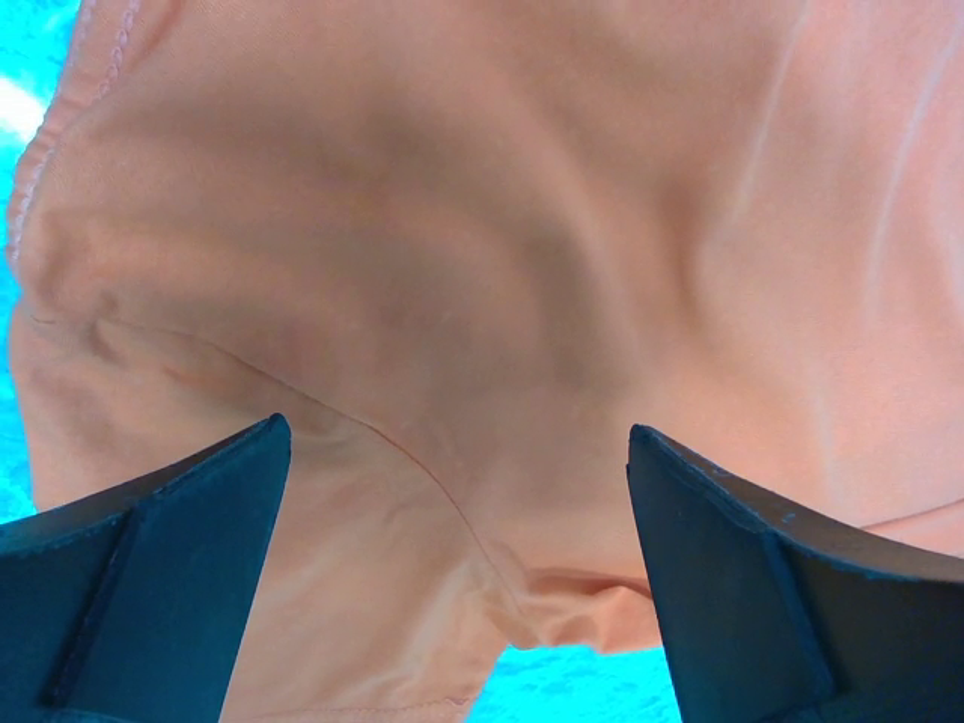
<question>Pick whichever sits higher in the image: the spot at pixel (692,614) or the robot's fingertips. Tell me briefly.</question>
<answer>In the image, the robot's fingertips appear higher than the spot at pixel (692,614).</answer>
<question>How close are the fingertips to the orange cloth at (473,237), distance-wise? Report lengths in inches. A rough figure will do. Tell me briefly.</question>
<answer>Right now, the orange cloth at (473,237) is 2 inches from the gripper tips.</answer>
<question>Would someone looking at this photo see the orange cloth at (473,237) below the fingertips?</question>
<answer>No.</answer>
